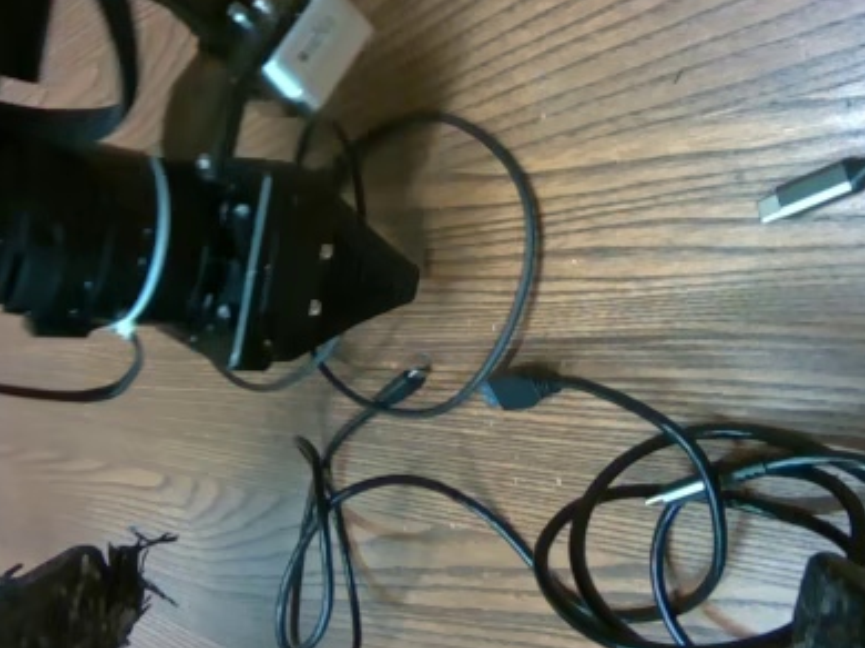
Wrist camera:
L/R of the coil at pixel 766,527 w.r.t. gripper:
Right
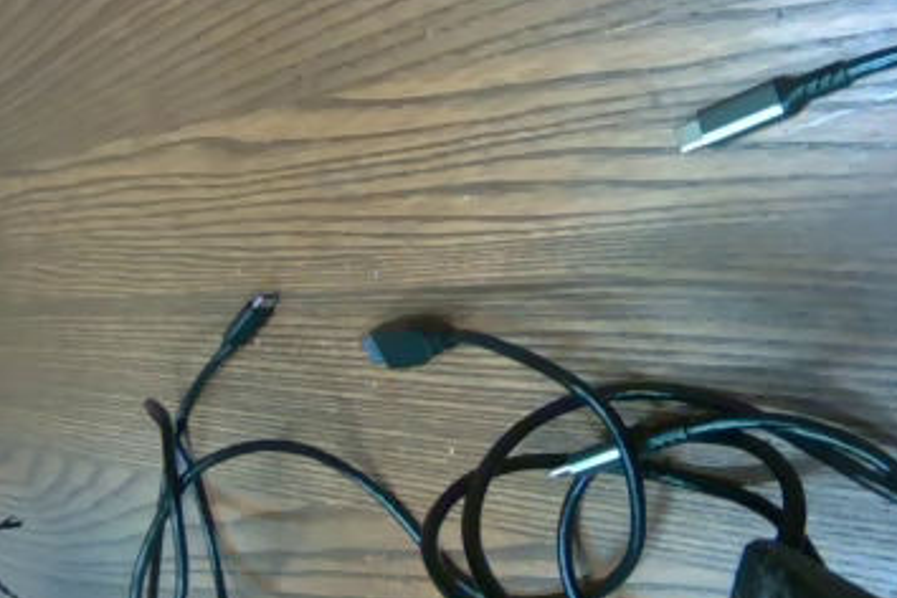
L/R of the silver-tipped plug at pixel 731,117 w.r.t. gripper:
Right
